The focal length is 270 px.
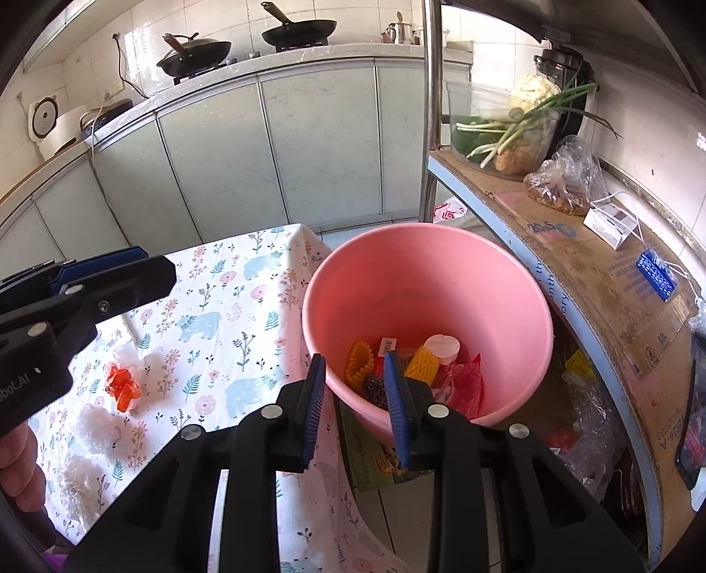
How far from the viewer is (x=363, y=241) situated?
0.283 meters

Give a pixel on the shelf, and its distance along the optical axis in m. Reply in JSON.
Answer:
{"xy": [574, 265], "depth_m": 0.229}

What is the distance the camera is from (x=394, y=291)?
350 millimetres

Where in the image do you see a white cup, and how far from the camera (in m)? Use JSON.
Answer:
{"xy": [441, 346], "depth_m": 0.356}

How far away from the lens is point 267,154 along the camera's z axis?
0.852 meters

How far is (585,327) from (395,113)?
922 millimetres

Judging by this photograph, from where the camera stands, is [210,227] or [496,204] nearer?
[496,204]

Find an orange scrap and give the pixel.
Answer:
[122,388]

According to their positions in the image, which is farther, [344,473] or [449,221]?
[449,221]

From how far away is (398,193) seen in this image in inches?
42.27

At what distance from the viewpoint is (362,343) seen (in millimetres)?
367

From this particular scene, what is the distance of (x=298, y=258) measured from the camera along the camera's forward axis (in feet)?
1.086

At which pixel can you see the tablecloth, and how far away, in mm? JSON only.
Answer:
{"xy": [230, 309], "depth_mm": 281}

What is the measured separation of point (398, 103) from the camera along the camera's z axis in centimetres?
79.6

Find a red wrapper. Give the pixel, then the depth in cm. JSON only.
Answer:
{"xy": [463, 384], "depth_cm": 31.8}

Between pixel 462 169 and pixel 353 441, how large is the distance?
474 mm

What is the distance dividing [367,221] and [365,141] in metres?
0.364

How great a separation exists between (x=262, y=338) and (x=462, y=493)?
0.765 ft

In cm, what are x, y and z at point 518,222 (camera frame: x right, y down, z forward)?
(21.3, -8.9, 29.8)

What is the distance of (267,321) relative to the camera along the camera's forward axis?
259mm

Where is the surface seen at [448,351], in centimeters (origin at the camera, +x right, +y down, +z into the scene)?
(12.7, 8.2, 34.6)

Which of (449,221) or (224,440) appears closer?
(224,440)

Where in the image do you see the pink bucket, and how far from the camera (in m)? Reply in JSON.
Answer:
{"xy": [427, 282], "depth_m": 0.340}
